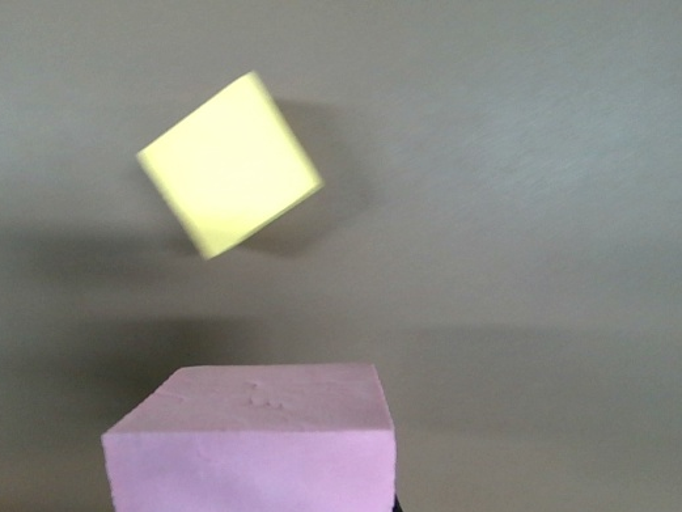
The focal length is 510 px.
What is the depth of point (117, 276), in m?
0.307
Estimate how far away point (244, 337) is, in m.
0.311
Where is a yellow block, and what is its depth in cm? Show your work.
Pixel: (231, 169)
Edges: (172, 206), (289, 126)
Size in the image = √((289 - 172)² + (206 - 126)²) = 142 px
Real size ≈ 6.5 cm
Depth = focal length · real size / size in the image = 510 · 6.5 / 142 = 23.3 cm
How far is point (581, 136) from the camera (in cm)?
27.3
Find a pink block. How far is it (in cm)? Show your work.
Pixel: (250, 474)
Edges: (113, 496), (393, 496)
Size in the image = 393 - 113 = 280 px
Real size ≈ 6.1 cm
Depth = focal length · real size / size in the image = 510 · 6.1 / 280 = 11.1 cm
